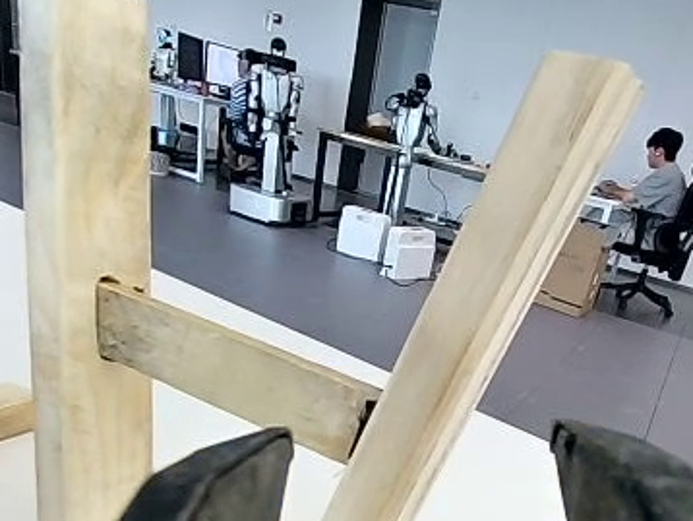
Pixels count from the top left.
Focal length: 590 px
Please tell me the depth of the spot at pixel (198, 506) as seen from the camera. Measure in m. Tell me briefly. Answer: Maybe 0.068 m.
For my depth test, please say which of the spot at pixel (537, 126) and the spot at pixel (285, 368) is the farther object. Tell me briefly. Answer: the spot at pixel (285, 368)
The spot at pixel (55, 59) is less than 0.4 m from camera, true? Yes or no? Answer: Yes
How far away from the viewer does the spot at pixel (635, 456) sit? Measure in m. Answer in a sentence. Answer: I'd say 0.070 m.
